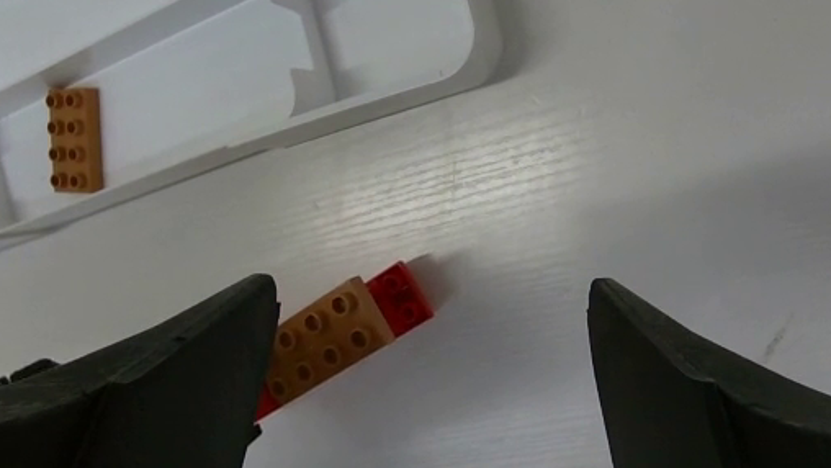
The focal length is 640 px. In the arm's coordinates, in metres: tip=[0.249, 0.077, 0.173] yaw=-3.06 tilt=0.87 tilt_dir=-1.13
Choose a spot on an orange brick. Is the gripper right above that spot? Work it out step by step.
Orange brick: pixel (74, 139)
Where the gripper would land: (579, 227)
Gap right in the picture ≈ -0.301 m
Gap up in the picture ≈ 0.044 m
Picture right, in the arm's axes = (cos(yaw), sin(yaw)) = (cos(-3.06), sin(-3.06)) = (-0.997, -0.082)
Picture up, in the arm's axes = (-sin(yaw), cos(yaw)) = (0.082, -0.997)
Move = gap right * picture right + gap up * picture up = -0.301 * (-0.997, -0.082) + 0.044 * (0.082, -0.997) = (0.304, -0.019) m
Target = tip + move = (0.249, 0.077) + (0.304, -0.019) = (0.553, 0.058) m
Distance to move = sqrt(0.304^2 + (-0.019)^2) = 0.305 m
Lined up (within 0.02 m)? 0.305 >= 0.02, so no
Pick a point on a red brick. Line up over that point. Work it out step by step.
Red brick: pixel (404, 292)
Where the gripper would land: (579, 227)
Gap right in the picture ≈ -0.076 m
Gap up in the picture ≈ -0.031 m
Picture right, in the arm's axes = (cos(yaw), sin(yaw)) = (cos(-3.06), sin(-3.06)) = (-0.997, -0.082)
Picture up, in the arm's axes = (-sin(yaw), cos(yaw)) = (0.082, -0.997)
Move = gap right * picture right + gap up * picture up = -0.076 * (-0.997, -0.082) + (-0.031) * (0.082, -0.997) = (0.073, 0.037) m
Target = tip + move = (0.249, 0.077) + (0.073, 0.037) = (0.322, 0.114) m
Distance to move = sqrt(0.073^2 + 0.037^2) = 0.082 m
Lined up before moving (within 0.02 m)? 0.082 >= 0.02, so no
